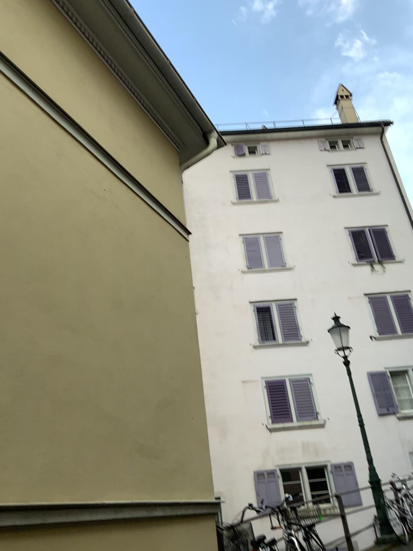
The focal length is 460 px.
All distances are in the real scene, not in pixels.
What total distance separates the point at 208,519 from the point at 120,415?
149 cm

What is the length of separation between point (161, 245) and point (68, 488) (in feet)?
8.89

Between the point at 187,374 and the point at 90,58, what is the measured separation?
3.32 m

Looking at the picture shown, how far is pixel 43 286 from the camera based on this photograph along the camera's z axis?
9.92 ft

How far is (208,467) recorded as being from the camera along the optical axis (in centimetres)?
441

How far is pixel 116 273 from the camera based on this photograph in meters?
3.87

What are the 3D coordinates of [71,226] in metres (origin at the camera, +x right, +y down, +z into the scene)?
(-1.04, -0.37, 3.50)

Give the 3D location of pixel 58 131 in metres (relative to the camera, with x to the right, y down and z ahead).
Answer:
(-1.21, -1.15, 3.72)

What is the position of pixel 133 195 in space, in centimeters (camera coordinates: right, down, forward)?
(-74, -78, 459)

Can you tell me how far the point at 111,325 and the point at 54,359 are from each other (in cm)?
73

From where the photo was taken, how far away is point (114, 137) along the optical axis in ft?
15.1

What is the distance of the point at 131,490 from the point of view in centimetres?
322

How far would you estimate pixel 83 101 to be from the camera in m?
4.24

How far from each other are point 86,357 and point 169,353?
125cm

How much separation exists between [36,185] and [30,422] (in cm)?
163

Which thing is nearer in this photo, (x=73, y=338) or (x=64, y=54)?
(x=73, y=338)

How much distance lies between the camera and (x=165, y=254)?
4.93 metres

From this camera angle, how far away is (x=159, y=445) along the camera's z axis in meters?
3.69

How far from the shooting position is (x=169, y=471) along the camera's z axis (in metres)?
3.73
